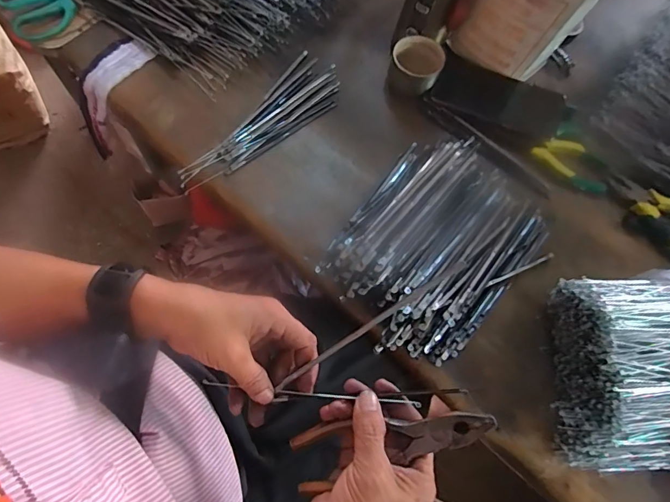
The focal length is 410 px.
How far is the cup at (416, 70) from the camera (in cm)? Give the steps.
Edge pixels: (415, 35), (415, 97)
Real size ≈ 7.9 cm
Apparent size = 97 - 35 = 62 px
Depth = focal length · real size / apparent size = 410 · 7.9 / 62 = 52.2 cm
